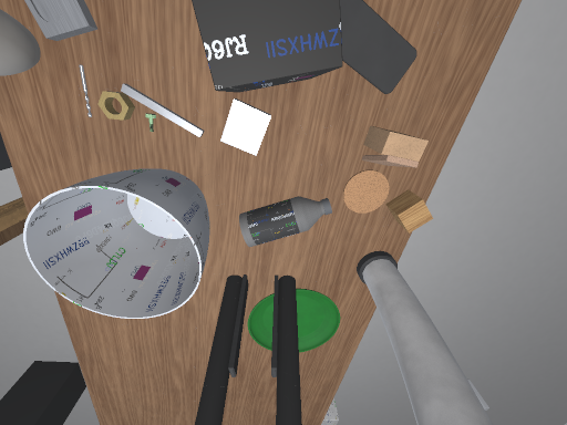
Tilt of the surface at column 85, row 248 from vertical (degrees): 8
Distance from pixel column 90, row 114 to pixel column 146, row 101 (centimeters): 9.9
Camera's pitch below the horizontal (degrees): 63
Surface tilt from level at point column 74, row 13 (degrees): 1
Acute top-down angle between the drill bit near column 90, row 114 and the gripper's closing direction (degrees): 81
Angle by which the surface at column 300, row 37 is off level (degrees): 0
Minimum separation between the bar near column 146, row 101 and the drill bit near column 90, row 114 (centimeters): 5.4
